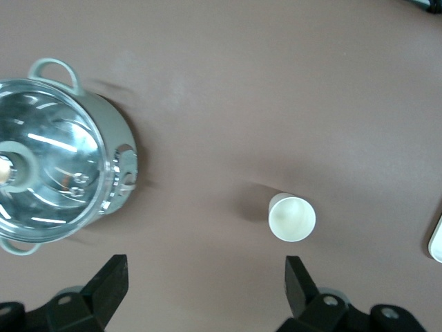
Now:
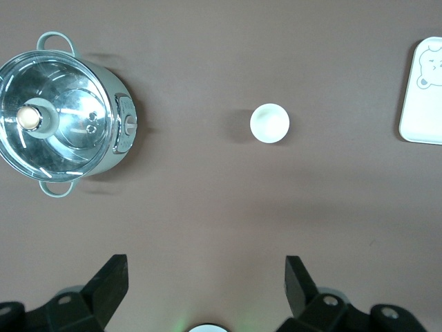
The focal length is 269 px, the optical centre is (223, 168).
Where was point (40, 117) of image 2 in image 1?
[12, 170]
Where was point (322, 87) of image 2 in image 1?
[355, 180]
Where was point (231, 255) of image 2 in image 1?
out of view
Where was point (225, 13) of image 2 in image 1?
[266, 73]
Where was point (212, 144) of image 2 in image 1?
[217, 215]
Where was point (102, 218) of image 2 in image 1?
[70, 268]
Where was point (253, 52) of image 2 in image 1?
[288, 124]
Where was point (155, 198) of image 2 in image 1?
[138, 259]
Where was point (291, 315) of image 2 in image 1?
on the gripper
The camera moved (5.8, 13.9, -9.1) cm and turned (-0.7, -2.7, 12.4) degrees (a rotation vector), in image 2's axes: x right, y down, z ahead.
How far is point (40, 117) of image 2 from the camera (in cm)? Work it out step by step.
Match in image 1: (12, 170)
Lens distortion: small
Corrected for the turn = (12, 170) rotated by (0.7, 2.7, -12.4) degrees = (37, 209)
Disparity in y = 209 − 117 = 92 px
Pixels from centre = 209 − 168 = 41 px
Depth = (focal length × move down − pixels from centre × move ahead) / disparity = (269 × 13.9 − 41 × (-9.1)) / 92 = (3739.1 − (-373.1)) / 92 = 4112.2 / 92 = 44.7 cm
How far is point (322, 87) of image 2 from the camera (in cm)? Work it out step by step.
Match in image 1: (355, 180)
Lens distortion: small
Corrected for the turn = (355, 180) rotated by (0.7, 2.7, -12.4) degrees = (370, 146)
Disparity in y = 146 − 87 = 59 px
Pixels from centre = 146 − 168 = -22 px
Depth = (focal length × move down − pixels from centre × move ahead) / disparity = (269 × 13.9 − (-22) × (-9.1)) / 59 = (3739.1 − 200.2) / 59 = 3538.9 / 59 = 60.0 cm
